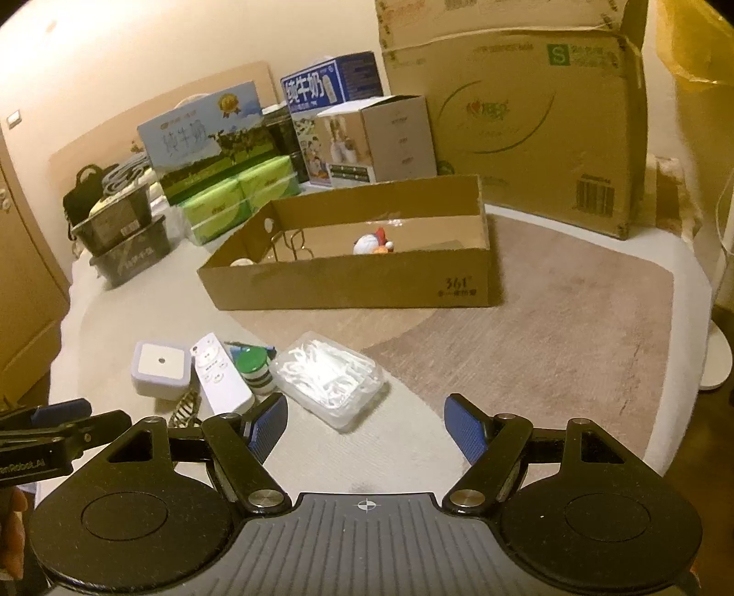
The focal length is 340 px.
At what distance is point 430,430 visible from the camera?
24.0cm

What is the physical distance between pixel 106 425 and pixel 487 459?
223 millimetres

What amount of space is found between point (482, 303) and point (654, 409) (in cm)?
19.4

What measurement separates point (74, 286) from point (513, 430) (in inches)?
45.08

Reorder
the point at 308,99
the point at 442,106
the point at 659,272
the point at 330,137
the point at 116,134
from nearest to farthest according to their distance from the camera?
the point at 659,272
the point at 442,106
the point at 330,137
the point at 308,99
the point at 116,134

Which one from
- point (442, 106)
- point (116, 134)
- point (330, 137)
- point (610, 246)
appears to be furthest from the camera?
point (116, 134)

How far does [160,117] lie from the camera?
52.2cm

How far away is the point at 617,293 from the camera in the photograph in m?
0.29

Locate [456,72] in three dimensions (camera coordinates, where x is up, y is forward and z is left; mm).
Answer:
(357, 394, -130)

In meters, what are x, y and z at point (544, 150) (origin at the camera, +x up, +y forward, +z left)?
(0.225, 0.376, -0.239)

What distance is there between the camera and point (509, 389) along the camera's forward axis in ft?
0.82

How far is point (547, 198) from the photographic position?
1.373ft

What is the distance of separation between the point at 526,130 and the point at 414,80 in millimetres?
207

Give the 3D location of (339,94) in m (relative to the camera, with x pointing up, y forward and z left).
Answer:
(0.407, 0.531, 0.050)

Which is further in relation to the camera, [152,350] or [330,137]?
[330,137]

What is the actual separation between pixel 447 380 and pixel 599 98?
37.3 centimetres

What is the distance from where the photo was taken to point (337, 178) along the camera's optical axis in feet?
1.81

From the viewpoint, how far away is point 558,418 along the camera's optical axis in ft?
0.71

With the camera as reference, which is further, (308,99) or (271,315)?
(308,99)

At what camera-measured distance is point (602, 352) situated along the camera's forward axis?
24.6 centimetres

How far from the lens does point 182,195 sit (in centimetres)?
63.0

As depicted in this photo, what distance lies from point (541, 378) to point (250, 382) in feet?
0.81

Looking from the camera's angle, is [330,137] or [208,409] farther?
[330,137]
